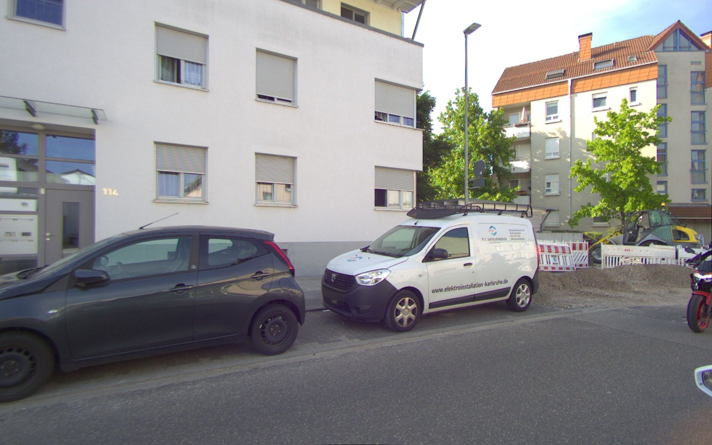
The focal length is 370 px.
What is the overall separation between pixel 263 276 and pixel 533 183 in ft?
97.5

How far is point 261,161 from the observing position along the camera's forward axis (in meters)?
10.1

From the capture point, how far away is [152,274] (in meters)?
3.62

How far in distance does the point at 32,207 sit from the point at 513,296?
33.5 ft

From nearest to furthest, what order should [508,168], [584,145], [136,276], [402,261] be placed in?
[136,276] < [402,261] < [584,145] < [508,168]

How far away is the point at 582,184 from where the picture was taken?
27.7 metres

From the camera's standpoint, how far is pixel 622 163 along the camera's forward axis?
21.9m

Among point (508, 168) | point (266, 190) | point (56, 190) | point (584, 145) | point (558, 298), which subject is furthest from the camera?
point (508, 168)

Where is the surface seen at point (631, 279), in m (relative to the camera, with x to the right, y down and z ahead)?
(8.07, 1.55, 10.81)

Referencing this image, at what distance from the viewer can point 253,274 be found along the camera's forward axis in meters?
4.17

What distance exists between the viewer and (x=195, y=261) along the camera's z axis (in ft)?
13.1

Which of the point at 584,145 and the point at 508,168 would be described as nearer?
the point at 584,145

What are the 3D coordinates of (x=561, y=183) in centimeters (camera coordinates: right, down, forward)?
(1578, -313, 2842)

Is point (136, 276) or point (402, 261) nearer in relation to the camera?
point (136, 276)

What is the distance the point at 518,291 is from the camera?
6884mm

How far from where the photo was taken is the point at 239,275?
400 centimetres

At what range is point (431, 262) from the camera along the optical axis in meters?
5.72

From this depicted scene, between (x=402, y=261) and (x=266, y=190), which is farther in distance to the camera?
(x=266, y=190)

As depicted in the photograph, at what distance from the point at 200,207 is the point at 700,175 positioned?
34566 millimetres

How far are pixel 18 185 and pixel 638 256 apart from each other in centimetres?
1805

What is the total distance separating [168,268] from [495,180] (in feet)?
102

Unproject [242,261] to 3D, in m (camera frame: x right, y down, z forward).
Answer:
(-1.31, 0.40, 4.11)

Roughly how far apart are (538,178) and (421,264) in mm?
27583
